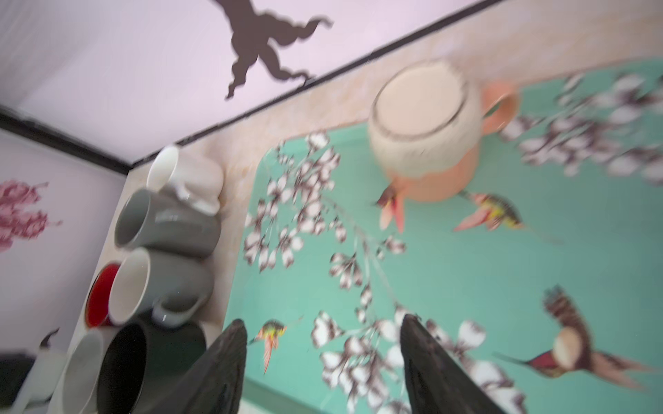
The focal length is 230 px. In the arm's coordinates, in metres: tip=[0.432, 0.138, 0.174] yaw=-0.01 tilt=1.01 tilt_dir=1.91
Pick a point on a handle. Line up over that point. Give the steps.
Handle: pixel (208, 207)
Going straight down, the gripper lands at: (404, 327)
Gap right in the image: about -0.272 m
Gap up in the image: about 0.153 m
Image right, in the arm's axes = (cos(yaw), sin(yaw)) = (cos(-0.01), sin(-0.01)) = (1.000, -0.010)
Image up, in the arm's axes = (-sin(yaw), cos(yaw)) = (0.010, 1.000)
Move = gap right * image right + gap up * image up = -0.272 * (1.000, -0.010) + 0.153 * (0.010, 1.000) = (-0.270, 0.156) m
Goal = tip + move = (0.432, 0.138) + (-0.270, 0.156) = (0.162, 0.294) m
Distance to move = sqrt((-0.270)^2 + 0.156^2) = 0.312 m
Lined up before moving (within 0.02 m)? 0.312 >= 0.02, so no
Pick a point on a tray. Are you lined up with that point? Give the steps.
Tray: pixel (572, 163)
Going straight down, the gripper lands at: (404, 327)
Gap right in the image: about 0.158 m
Gap up in the image: about 0.121 m
Image right, in the arm's axes = (cos(yaw), sin(yaw)) = (cos(-0.01), sin(-0.01)) = (1.000, -0.010)
Image up, in the arm's axes = (-sin(yaw), cos(yaw)) = (0.010, 1.000)
Move = gap right * image right + gap up * image up = 0.158 * (1.000, -0.010) + 0.121 * (0.010, 1.000) = (0.159, 0.119) m
Goal = tip + move = (0.432, 0.138) + (0.159, 0.119) = (0.591, 0.257) m
Distance to move = sqrt(0.159^2 + 0.119^2) = 0.199 m
Lined up (within 0.02 m)? 0.199 >= 0.02, so no
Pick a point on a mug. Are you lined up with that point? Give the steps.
Mug: pixel (157, 223)
Going straight down, the gripper lands at: (404, 327)
Gap right in the image: about -0.277 m
Gap up in the image: about 0.108 m
Image right, in the arm's axes = (cos(yaw), sin(yaw)) = (cos(-0.01), sin(-0.01)) = (1.000, -0.010)
Image up, in the arm's axes = (-sin(yaw), cos(yaw)) = (0.010, 1.000)
Move = gap right * image right + gap up * image up = -0.277 * (1.000, -0.010) + 0.108 * (0.010, 1.000) = (-0.276, 0.111) m
Goal = tip + move = (0.432, 0.138) + (-0.276, 0.111) = (0.156, 0.249) m
Distance to move = sqrt((-0.276)^2 + 0.111^2) = 0.297 m
Lined up (within 0.02 m)? 0.297 >= 0.02, so no
